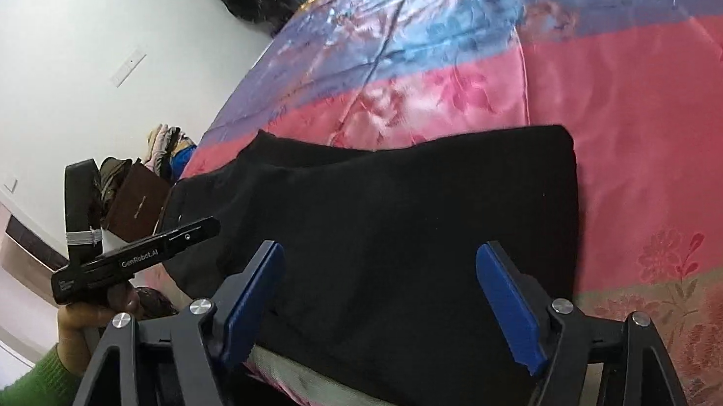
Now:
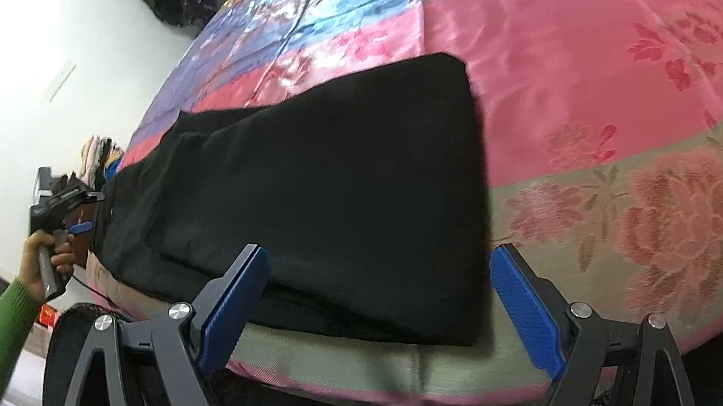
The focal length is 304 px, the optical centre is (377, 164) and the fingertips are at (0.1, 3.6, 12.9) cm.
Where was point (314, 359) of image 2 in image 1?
out of view
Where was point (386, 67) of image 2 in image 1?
[495, 133]
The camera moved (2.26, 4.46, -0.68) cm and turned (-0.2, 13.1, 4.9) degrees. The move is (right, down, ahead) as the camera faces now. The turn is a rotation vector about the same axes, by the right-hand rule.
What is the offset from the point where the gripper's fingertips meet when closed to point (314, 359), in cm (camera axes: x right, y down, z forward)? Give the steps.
Match in image 1: out of view, so can't triangulate
Estimated depth ≈ 13.8 cm
Right of the camera ≈ -3.4 cm
Down from the camera ≈ 10.6 cm
From the fingertips = (right, down, depth) - fingertips = (-3.4, 10.6, 13.8) - (0.1, 3.6, 12.9) = (-3.5, 7.0, 0.9) cm
Is that point where the fingertips would close? no
